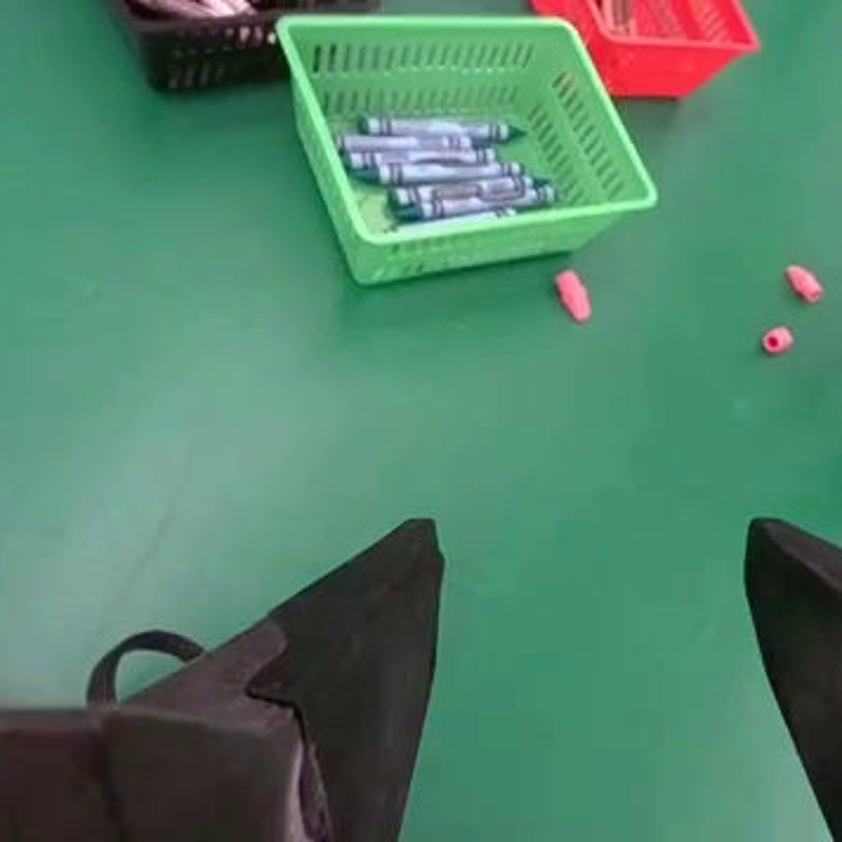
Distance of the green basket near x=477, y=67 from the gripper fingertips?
Around 345 mm.
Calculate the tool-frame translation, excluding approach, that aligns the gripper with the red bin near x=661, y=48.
66 mm right and 108 mm up.
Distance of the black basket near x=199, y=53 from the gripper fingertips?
Around 325 mm.
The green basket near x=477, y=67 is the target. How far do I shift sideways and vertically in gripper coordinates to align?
35 mm left and 94 mm up.
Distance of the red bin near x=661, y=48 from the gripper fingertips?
Around 400 mm.
